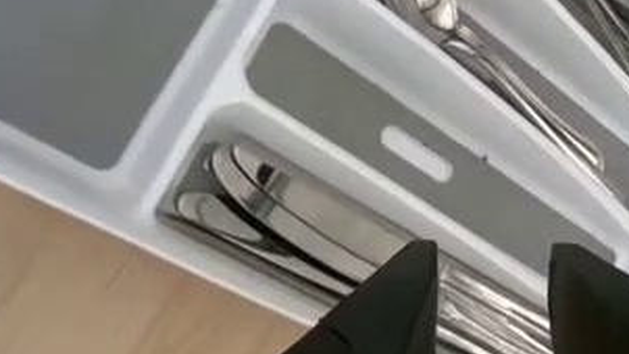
How far away from the viewer does the spot at pixel 78,11 sit? [meters]
Answer: 0.264 metres.
How far away from the viewer does the spot at pixel 359,311 sit? [meters]
Answer: 0.079 metres.
How far away from the viewer does the spot at pixel 521,119 sit? [meters]
Answer: 0.303 metres.
How far away from the viewer does the spot at pixel 473,100 sit? [meters]
Answer: 0.297 metres.
How far away from the viewer does the spot at pixel 627,234 sit? [meters]
Answer: 0.353 metres.
